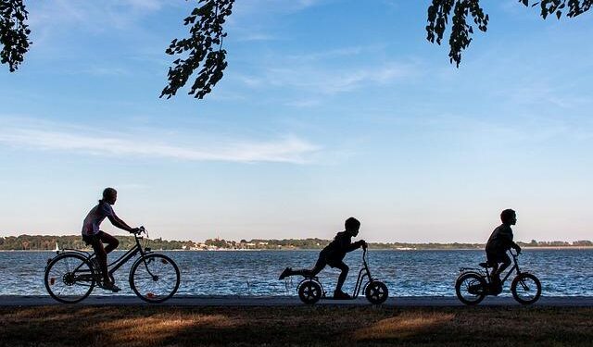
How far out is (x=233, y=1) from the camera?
8.99 m

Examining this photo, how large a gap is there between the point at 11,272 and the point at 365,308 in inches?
2293

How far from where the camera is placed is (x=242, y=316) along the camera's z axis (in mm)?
10352

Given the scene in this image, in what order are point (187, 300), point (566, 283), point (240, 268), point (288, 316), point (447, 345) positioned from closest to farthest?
point (447, 345) < point (288, 316) < point (187, 300) < point (566, 283) < point (240, 268)

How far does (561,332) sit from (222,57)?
5.86 metres

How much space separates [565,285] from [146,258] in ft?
112

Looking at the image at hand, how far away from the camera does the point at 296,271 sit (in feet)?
40.4

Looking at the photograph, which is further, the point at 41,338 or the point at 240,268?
the point at 240,268

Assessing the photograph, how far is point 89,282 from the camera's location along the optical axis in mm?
12078

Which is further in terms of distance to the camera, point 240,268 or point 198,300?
point 240,268

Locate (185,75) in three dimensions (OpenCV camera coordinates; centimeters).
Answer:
(-139, -123, 848)

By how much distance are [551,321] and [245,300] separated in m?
5.61

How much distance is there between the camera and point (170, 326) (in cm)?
941

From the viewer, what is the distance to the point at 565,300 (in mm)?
13359

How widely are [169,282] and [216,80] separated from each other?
247 inches

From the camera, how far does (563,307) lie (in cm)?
1166

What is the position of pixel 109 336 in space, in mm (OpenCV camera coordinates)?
(-2496, 2180, 9023)

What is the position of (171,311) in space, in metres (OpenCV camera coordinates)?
(-1.98, 2.19, 10.73)

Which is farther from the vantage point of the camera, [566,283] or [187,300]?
[566,283]

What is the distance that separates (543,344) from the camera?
8461 millimetres

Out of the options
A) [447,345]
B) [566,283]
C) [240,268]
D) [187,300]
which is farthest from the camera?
[240,268]

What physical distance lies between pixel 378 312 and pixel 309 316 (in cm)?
119

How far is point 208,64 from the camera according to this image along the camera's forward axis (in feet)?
28.2
